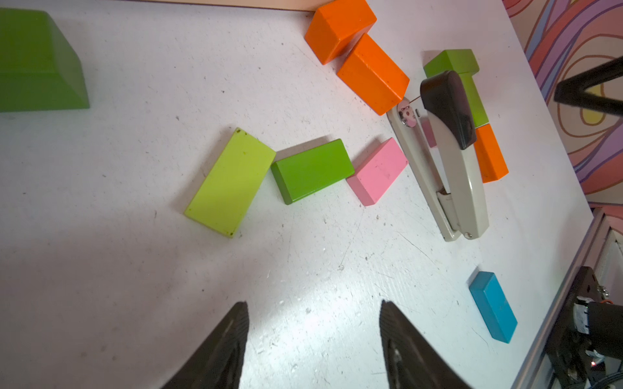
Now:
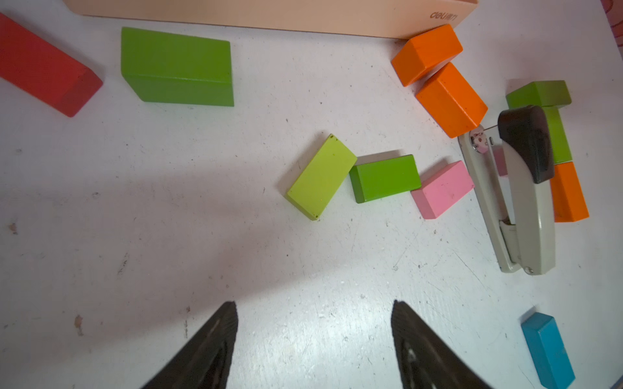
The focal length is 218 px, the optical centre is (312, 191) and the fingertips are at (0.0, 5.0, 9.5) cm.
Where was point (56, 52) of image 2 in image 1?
out of view
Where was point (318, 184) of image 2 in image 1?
[228, 192]
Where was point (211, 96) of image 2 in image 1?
[40, 96]
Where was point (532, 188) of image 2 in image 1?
[460, 155]
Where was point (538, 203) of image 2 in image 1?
[466, 168]
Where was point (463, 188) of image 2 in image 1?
[398, 166]
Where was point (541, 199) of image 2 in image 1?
[468, 163]
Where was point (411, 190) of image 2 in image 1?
[346, 178]
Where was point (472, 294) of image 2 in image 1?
[423, 272]
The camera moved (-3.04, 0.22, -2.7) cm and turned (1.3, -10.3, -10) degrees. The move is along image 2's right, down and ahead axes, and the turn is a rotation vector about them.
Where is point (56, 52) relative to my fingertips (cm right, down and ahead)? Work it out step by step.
Match in image 1: out of view, so can't triangulate
Depth ~ 12.7 cm
Right of the camera ~ -15.0 cm
Down from the camera ~ -7.6 cm
From the fingertips = (right, down, depth) - fingertips = (-15.0, -7.6, 12.7) - (0.0, 5.0, 9.5) = (-15.0, -12.6, 3.2) cm
Between the fingers? no
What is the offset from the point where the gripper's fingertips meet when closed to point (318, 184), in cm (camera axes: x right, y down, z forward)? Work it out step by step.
Match in image 1: (228, 192)
Lens distortion: small
With the camera's turn undone = (228, 192) rotated by (-1.3, 10.3, 10) degrees = (271, 186)
Parallax in x = 271 - 318 = -47 px
Pixels from centre = 271 - 312 = -41 px
Depth = (focal length * move right - pixels from centre * move ahead) / parallax = (218 * (-3.04) - (-41) * (-2.7)) / (-47) = (-662.72 - 110.7) / (-47) = -773.42 / (-47) = 16.5 cm
Right of the camera = (x - centre x) * depth / focal length = (318 - 312) * 16.5 / 218 = 0.5 cm
Down from the camera = (y - centre y) * depth / focal length = (184 - 191) * 16.5 / 218 = -0.5 cm
From the fingertips = (right, down, depth) - fingertips = (0.5, -0.5, 16.5) - (0.0, 5.0, 9.5) = (0.5, -5.5, 7.0) cm
Between the fingers? no
